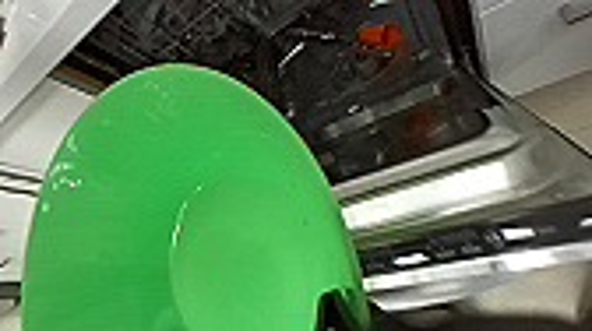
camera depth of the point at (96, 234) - 18.5 centimeters
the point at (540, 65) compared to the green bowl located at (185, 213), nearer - The green bowl located at (185, 213)
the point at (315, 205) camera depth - 12.6 centimeters
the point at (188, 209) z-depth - 19.4 centimeters
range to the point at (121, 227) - 18.9 centimeters
